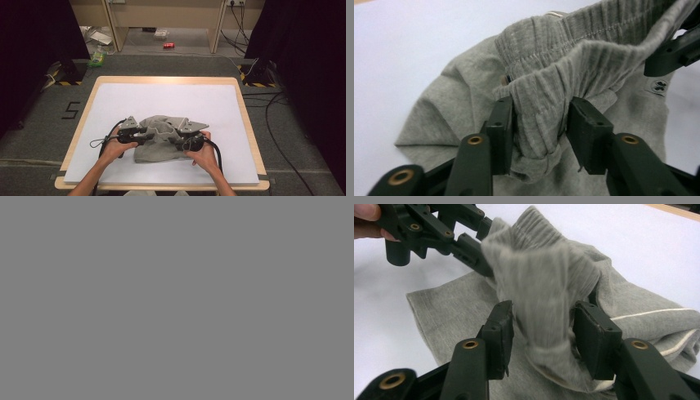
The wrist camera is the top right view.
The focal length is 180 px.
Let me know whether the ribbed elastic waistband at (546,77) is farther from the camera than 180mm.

No

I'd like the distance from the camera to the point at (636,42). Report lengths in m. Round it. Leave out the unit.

0.12

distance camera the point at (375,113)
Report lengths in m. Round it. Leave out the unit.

0.16

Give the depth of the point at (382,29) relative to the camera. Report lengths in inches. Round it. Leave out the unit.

9

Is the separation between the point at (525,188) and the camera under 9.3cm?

No

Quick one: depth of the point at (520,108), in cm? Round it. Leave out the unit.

9

